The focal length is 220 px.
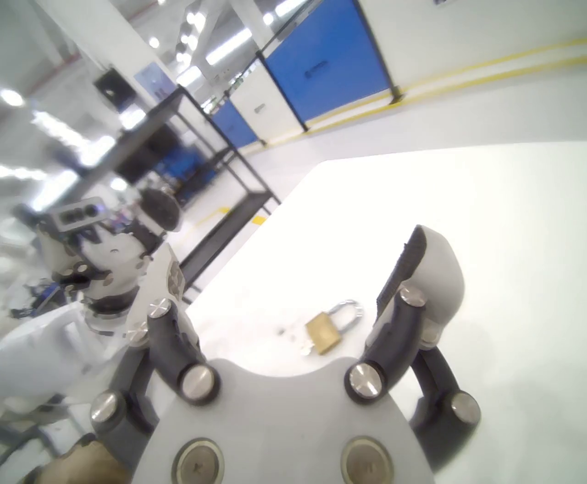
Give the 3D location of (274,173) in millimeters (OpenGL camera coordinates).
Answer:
(-245, 714, -2823)

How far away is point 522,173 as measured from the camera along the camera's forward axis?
26.1 centimetres

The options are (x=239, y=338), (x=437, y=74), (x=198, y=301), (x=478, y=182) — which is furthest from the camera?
(x=437, y=74)

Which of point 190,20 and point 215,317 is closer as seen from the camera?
point 215,317

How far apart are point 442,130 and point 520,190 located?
1.481 m

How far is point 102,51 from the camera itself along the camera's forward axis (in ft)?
9.683

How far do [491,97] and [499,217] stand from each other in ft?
5.423

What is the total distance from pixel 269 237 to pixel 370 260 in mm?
284

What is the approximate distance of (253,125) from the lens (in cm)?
345.1

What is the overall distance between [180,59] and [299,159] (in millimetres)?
4032

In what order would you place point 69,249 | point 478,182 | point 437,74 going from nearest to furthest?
1. point 69,249
2. point 478,182
3. point 437,74

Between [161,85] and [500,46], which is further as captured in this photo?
[161,85]

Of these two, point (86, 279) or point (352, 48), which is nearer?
point (86, 279)

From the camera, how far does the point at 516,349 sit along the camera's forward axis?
6.62 inches

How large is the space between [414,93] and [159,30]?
5.023 m

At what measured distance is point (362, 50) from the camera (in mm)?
1834

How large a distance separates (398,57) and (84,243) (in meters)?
2.354

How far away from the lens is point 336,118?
8.371ft

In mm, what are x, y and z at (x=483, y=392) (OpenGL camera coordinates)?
(154, -133, -164)

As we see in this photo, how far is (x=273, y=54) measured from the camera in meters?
2.329

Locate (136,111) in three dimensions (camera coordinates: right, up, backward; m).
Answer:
(-2.738, 2.053, -3.661)

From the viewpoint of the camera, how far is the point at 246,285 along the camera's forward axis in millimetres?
464

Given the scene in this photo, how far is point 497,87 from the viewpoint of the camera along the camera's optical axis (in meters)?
1.309
